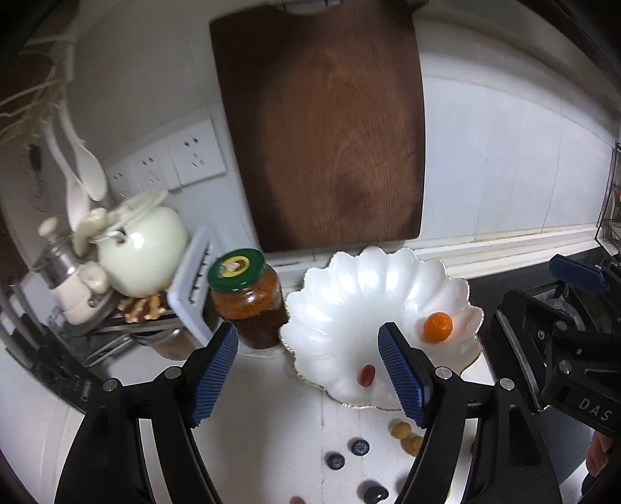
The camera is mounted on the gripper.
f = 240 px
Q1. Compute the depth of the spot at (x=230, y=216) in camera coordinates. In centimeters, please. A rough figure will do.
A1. The depth is 39 cm.

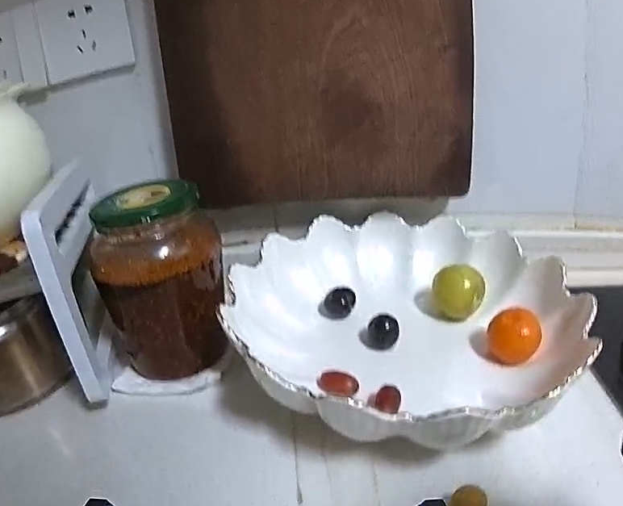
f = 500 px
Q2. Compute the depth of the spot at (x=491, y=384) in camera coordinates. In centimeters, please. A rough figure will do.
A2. The depth is 35 cm.

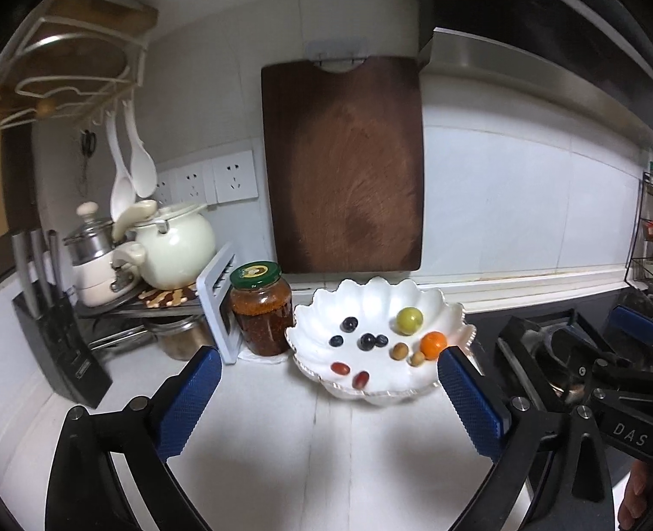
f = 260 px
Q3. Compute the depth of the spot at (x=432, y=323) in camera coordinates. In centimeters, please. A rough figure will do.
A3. The depth is 44 cm.

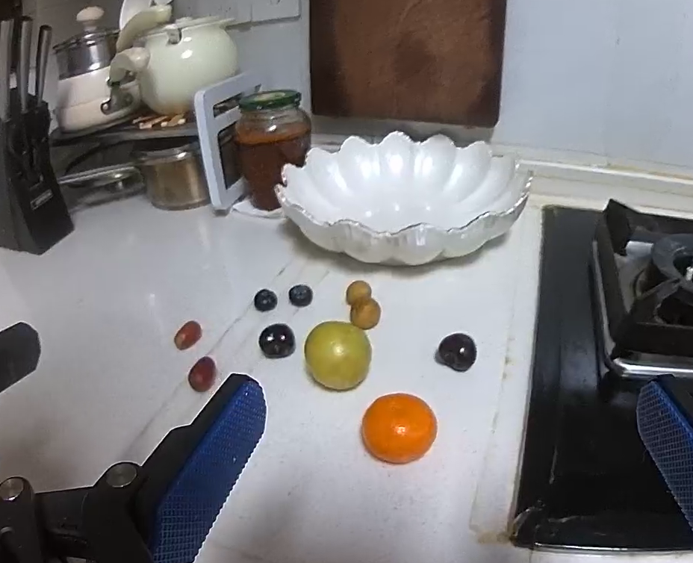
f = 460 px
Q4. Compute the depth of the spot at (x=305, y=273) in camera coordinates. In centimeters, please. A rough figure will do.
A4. The depth is 47 cm.

